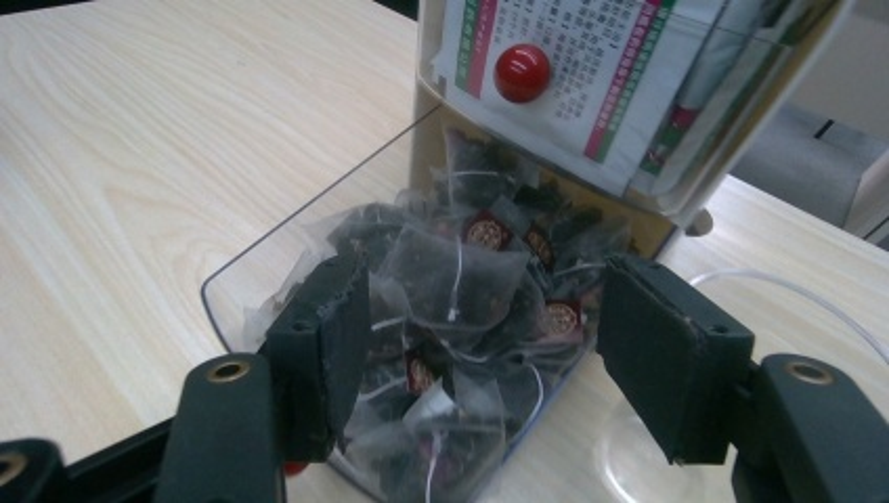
How far away does the red knob sit from the point where this was shot? No need to be exact. around 13 cm
